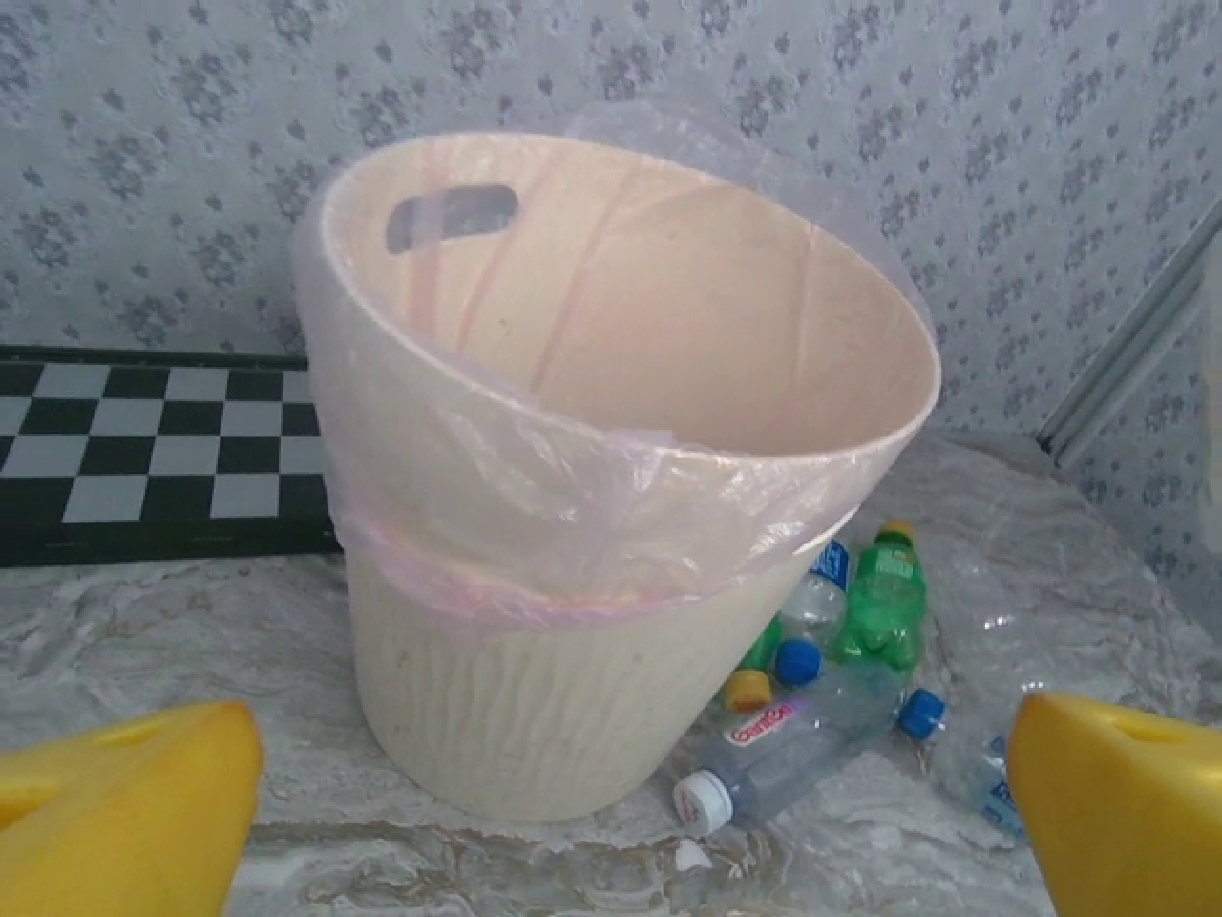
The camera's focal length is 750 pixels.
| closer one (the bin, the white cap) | the white cap |
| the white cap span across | 1.3 inches |
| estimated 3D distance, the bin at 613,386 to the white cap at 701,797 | 10.0 inches |
